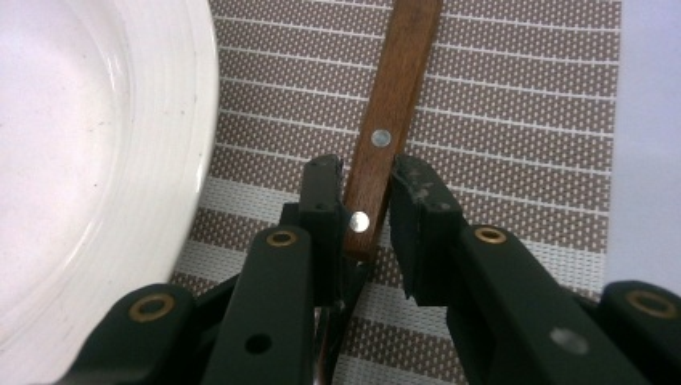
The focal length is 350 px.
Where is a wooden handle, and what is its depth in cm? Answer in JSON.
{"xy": [415, 18], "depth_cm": 11.9}
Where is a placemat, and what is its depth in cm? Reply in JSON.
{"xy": [511, 132], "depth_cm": 11.6}
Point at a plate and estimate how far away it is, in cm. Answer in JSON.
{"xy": [110, 61], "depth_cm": 12.1}
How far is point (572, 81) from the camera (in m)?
0.117
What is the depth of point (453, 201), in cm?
7.6
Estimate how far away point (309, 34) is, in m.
0.133
